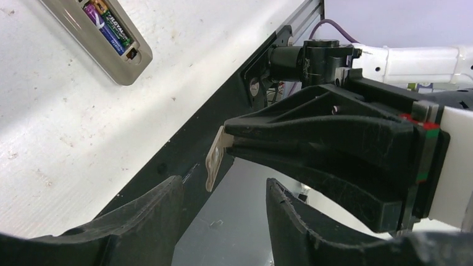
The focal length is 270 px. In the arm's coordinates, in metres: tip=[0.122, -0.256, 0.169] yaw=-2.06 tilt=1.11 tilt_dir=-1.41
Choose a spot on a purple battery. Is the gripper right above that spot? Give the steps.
Purple battery: at (91, 12)
Spot straight below the gripper: (72, 139)
Gap right in the picture ≈ 0.021 m
Gap up in the picture ≈ 0.102 m
Picture right, in the arm's axes = (cos(yaw), sin(yaw)) = (cos(-2.06), sin(-2.06)) = (-0.470, -0.883)
Picture up, in the arm's axes = (-sin(yaw), cos(yaw)) = (0.883, -0.470)
Move = gap right × picture right + gap up × picture up = 0.021 × (-0.470, -0.883) + 0.102 × (0.883, -0.470) = (0.080, -0.066) m
New position = tip + move = (0.122, -0.256) + (0.080, -0.066) = (0.202, -0.322) m
Length of the move = √(0.080² + (-0.066)²) = 0.104 m
Lined up (within 0.02 m)? 0.104 ≥ 0.02, so no
